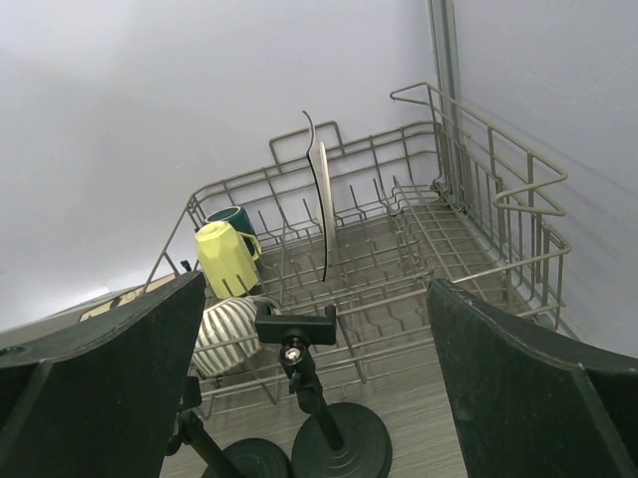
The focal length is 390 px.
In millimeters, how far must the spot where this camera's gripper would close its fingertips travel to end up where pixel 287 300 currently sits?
514

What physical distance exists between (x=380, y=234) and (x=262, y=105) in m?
0.321

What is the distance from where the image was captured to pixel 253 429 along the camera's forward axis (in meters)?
0.486

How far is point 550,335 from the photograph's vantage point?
0.290 feet

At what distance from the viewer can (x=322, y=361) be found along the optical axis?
1.754 feet

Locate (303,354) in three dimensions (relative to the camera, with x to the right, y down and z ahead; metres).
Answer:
(-0.015, 0.099, 0.334)

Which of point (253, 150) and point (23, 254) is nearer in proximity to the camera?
point (253, 150)

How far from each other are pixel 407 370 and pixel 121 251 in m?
0.650

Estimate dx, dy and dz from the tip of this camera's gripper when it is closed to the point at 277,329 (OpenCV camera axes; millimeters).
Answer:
(-36, 64, 203)

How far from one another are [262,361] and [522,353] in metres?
0.515

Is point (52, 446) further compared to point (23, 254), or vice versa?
point (23, 254)

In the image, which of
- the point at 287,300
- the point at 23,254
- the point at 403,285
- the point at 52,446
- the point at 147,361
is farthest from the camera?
the point at 23,254

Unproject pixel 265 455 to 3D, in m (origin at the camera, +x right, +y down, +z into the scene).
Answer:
(-0.062, 0.245, 0.436)

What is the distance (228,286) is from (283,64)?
38.7 cm

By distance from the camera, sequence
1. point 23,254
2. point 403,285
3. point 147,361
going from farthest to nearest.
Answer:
point 23,254
point 403,285
point 147,361

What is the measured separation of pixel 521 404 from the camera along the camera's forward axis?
79 millimetres

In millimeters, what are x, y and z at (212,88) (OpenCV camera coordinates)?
(-187, -262, 675)

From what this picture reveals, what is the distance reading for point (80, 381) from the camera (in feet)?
0.240

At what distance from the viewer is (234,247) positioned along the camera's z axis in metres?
0.617

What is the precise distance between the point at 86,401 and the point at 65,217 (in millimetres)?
841

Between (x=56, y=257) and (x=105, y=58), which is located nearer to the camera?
(x=105, y=58)

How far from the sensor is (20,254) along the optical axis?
80.5 cm

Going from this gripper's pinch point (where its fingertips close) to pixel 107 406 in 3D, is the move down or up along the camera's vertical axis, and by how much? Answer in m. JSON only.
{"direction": "down", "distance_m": 0.018}

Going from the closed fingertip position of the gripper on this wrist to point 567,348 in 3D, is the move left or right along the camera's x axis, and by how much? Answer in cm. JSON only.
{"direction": "right", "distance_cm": 5.3}

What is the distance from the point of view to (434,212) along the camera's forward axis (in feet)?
2.440

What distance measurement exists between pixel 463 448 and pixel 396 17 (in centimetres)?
68.9

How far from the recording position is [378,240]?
2.391ft
